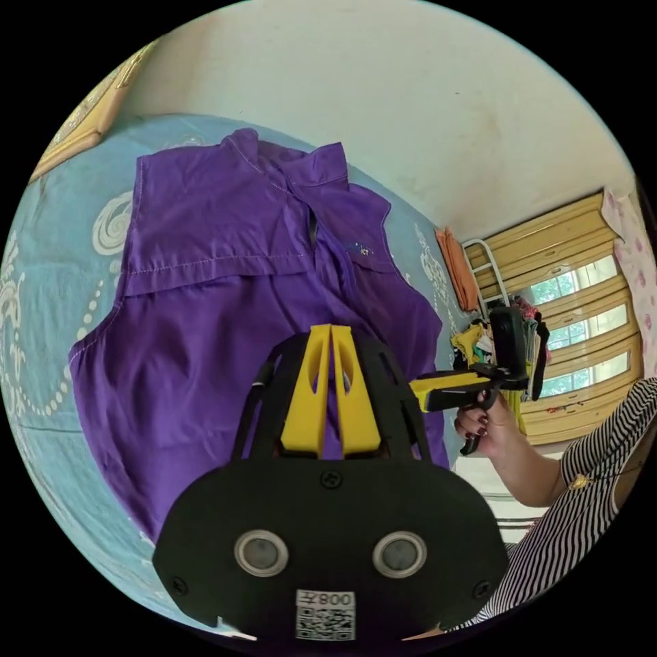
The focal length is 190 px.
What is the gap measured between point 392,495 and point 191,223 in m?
0.312

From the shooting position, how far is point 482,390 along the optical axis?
0.553 feet

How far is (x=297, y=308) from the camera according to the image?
259 millimetres

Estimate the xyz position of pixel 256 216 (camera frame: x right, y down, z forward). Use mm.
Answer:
(-113, -176, 242)

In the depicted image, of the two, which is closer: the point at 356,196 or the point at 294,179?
the point at 294,179

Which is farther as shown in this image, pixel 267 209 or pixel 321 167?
pixel 321 167

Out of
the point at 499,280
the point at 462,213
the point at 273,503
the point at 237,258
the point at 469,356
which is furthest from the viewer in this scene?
the point at 499,280

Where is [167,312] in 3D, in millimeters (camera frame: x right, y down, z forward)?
(-173, -23, 157)

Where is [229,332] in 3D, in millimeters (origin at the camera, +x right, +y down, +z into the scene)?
(-110, -2, 190)

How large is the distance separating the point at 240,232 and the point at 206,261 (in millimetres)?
67

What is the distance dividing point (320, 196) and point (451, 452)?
903mm

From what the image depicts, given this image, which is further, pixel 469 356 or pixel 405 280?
pixel 469 356

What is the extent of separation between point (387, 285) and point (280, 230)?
0.920 feet

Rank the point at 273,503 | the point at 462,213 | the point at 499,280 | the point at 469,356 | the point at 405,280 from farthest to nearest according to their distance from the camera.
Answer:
1. the point at 499,280
2. the point at 462,213
3. the point at 469,356
4. the point at 405,280
5. the point at 273,503

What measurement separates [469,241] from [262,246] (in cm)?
198.4

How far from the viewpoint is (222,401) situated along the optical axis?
0.171m

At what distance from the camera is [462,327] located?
2.849 feet

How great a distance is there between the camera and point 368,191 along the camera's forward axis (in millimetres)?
431

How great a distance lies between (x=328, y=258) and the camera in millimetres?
299

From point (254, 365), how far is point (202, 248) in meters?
0.158

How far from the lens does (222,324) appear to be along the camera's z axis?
18.6 centimetres

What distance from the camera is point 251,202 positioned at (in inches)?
9.53

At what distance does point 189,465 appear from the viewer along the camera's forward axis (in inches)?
5.41
